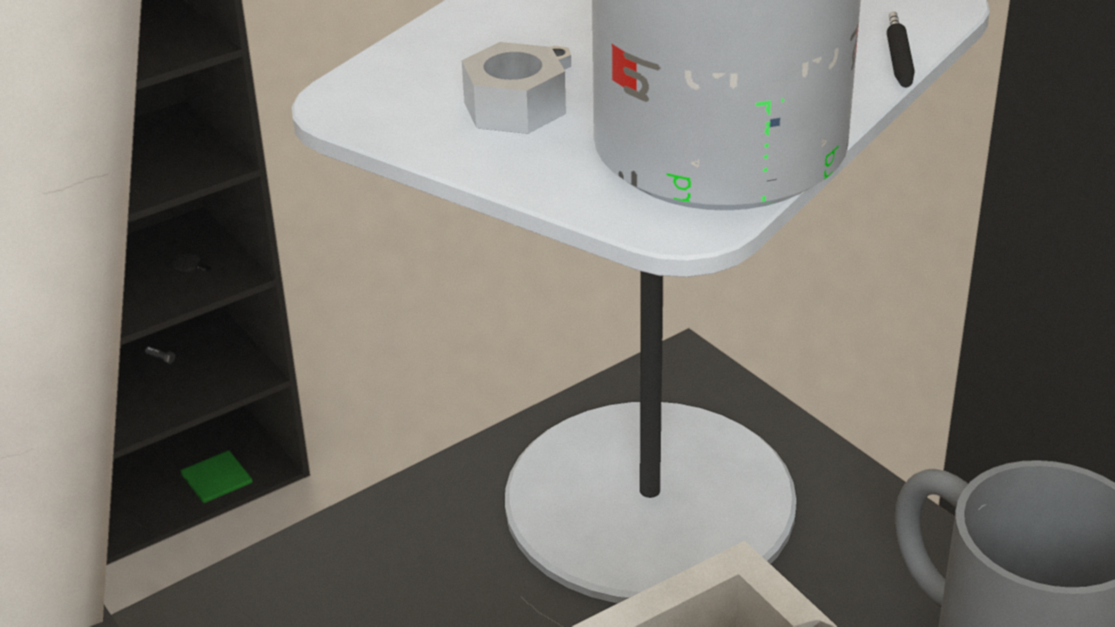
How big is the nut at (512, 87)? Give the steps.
Actual size ≈ 3.4 cm
Edge pixels: (463, 87), (564, 87)
Apparent size = 564 - 463 = 101 px
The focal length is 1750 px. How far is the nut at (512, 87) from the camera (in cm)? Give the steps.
Distance = focal length × actual size / apparent size = 1750 × 3.4 / 101 = 58.9 cm
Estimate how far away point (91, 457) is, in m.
0.512
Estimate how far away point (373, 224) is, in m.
2.481
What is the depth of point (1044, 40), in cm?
93.1
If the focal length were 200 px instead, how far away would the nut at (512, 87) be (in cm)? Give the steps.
Distance = focal length × actual size / apparent size = 200 × 3.4 / 101 = 6.7 cm
